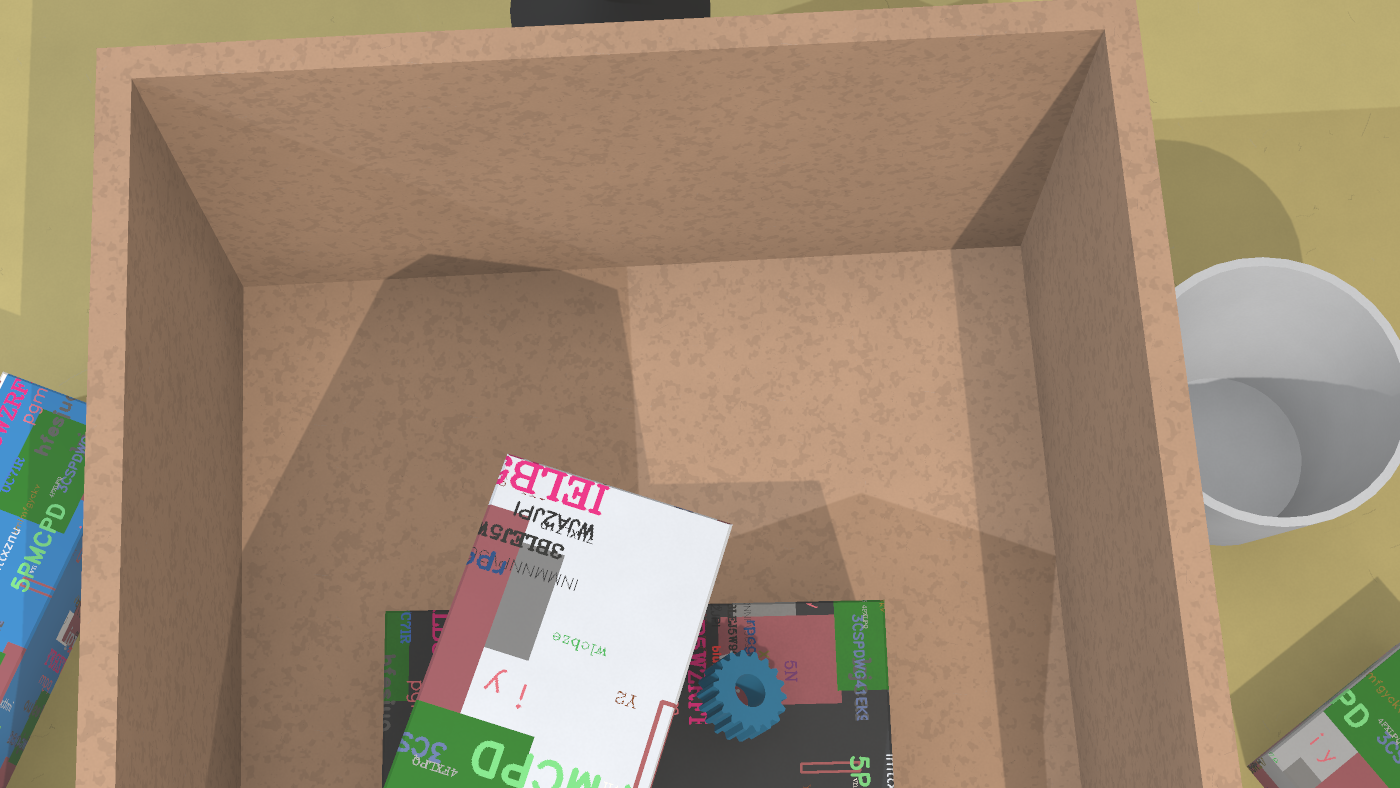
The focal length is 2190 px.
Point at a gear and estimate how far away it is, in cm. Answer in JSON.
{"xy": [727, 700], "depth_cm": 65.5}
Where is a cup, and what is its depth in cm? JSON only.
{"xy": [1286, 395], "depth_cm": 76.5}
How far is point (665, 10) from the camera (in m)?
0.684
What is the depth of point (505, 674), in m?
0.600
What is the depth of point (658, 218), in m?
0.748
